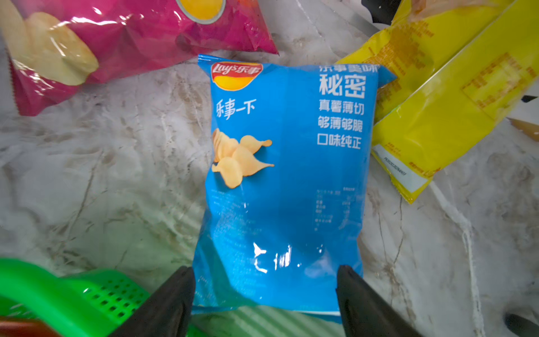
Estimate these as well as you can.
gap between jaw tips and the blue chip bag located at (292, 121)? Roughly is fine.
4 inches.
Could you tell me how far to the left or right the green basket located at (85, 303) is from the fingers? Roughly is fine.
Left 4 inches.
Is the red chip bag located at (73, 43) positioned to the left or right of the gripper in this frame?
Left.
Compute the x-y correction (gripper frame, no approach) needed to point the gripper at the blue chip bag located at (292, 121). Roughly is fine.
Right 1 inch, up 2 inches.
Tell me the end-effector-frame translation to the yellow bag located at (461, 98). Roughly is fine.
You'd move 6 inches right, 3 inches up and 3 inches forward.
